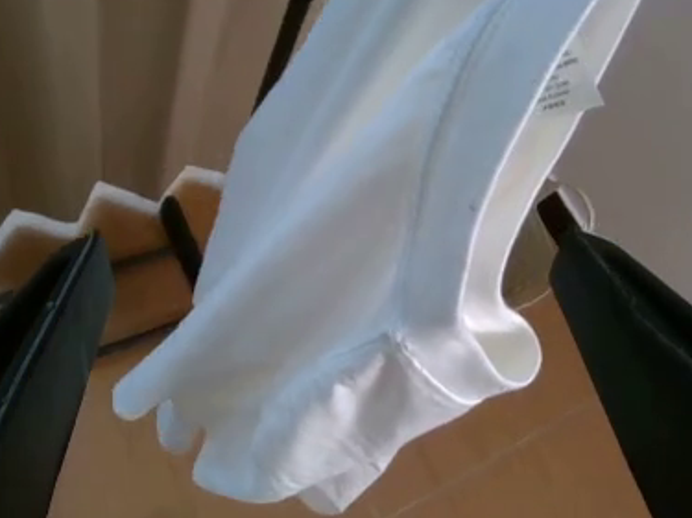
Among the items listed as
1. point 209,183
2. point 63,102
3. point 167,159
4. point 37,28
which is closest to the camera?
point 37,28

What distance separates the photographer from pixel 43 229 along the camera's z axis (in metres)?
1.222

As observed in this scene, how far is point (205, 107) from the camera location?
1192mm

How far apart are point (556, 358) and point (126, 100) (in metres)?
1.204

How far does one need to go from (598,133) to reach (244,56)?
94.5 cm

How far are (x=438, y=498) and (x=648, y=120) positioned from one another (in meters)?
0.985

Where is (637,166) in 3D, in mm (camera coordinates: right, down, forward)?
(695, -220, 1525)

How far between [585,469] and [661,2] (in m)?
1.064

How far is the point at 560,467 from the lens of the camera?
1.456m

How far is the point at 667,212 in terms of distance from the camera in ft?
4.925

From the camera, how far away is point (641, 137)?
1498 millimetres

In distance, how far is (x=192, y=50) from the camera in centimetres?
98.2

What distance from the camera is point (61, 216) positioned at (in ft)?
3.918

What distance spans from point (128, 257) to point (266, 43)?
0.537 metres

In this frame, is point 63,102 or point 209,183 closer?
point 63,102

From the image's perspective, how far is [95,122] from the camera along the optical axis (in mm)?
1061

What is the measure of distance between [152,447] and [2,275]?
0.454 metres

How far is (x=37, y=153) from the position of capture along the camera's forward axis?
1.014m

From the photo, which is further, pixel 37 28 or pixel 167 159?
pixel 167 159

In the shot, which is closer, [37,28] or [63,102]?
[37,28]

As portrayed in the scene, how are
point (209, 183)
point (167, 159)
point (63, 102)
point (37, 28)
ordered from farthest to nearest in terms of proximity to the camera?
1. point (209, 183)
2. point (167, 159)
3. point (63, 102)
4. point (37, 28)

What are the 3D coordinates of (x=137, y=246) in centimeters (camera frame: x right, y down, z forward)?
(-45.7, -2.8, 129.6)

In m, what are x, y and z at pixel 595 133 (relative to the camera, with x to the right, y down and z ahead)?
(0.617, -0.312, 1.580)
